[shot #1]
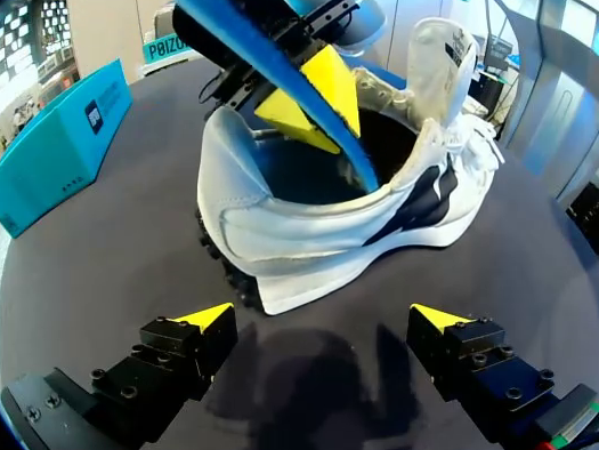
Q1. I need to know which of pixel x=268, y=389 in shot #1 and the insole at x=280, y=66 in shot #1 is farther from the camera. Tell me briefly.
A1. Pixel x=268, y=389 in shot #1 is farther.

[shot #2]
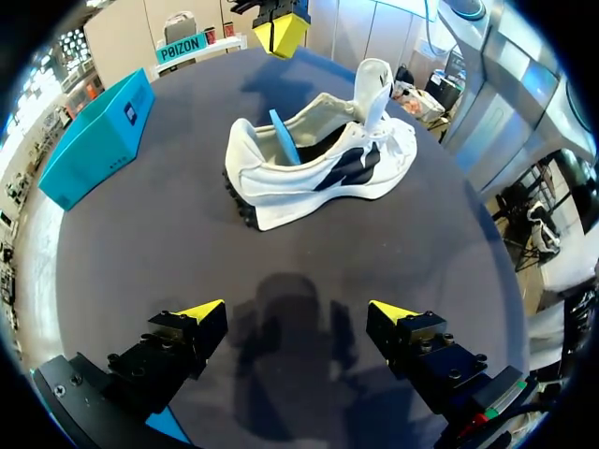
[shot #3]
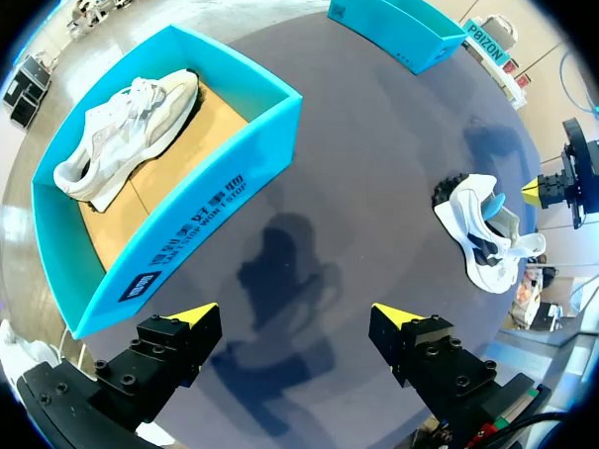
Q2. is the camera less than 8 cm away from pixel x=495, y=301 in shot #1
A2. no

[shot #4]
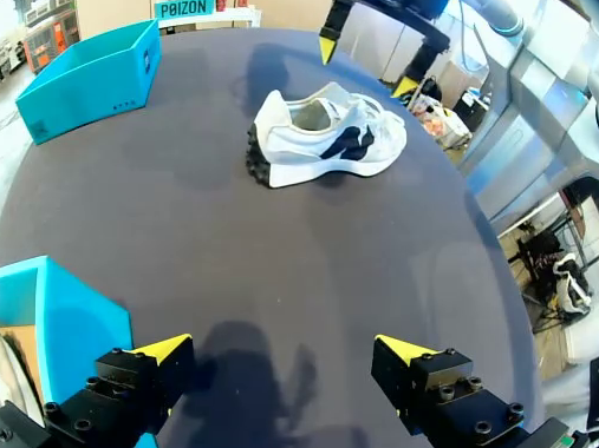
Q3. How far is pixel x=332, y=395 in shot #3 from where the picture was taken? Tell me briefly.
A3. Its depth is about 26.0 cm.

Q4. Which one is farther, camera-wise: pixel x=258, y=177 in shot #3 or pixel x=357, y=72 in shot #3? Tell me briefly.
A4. Pixel x=357, y=72 in shot #3 is the farther one.

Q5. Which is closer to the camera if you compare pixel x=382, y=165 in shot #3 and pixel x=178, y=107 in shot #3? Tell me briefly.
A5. Pixel x=178, y=107 in shot #3 is the nearer one.

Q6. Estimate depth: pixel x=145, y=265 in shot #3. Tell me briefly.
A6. It's 16.8 cm away.

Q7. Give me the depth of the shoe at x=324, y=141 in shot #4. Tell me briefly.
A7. Roughly 30.4 cm.

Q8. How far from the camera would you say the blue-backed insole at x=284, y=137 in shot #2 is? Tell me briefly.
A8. 14.6 cm, roughly.

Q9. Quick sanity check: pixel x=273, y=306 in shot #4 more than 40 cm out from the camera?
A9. no

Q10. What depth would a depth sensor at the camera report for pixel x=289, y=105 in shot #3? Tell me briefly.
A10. About 15.6 cm.

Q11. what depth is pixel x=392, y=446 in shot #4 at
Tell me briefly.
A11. I'd say 18.5 cm.

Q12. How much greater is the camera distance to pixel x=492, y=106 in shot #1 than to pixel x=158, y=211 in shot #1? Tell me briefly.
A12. Something like 139.4 cm.

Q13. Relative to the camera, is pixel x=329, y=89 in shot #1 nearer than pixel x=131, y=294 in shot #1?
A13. yes

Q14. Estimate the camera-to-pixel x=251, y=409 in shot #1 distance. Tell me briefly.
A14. I'd estimate 12.1 cm.

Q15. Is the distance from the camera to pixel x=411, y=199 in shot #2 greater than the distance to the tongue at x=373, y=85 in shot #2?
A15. yes

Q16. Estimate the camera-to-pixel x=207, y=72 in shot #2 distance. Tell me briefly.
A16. It's 48.2 cm away.

